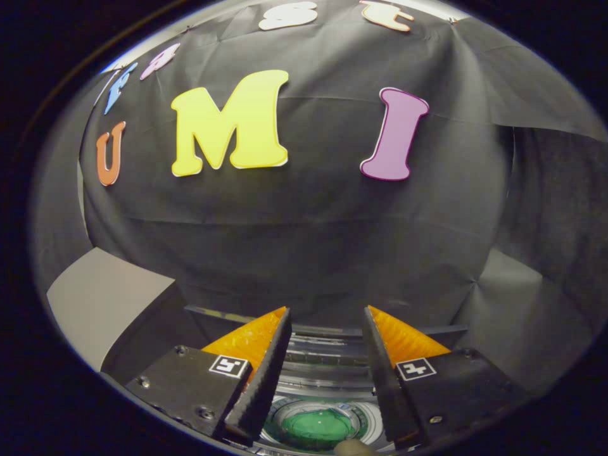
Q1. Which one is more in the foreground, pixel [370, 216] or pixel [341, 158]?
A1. pixel [341, 158]

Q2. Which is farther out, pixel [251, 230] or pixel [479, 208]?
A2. pixel [251, 230]

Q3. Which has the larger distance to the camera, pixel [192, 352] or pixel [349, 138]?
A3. pixel [349, 138]

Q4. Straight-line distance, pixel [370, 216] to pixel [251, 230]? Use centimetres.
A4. 35.6 centimeters

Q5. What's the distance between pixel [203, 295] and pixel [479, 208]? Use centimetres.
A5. 106.8 centimeters

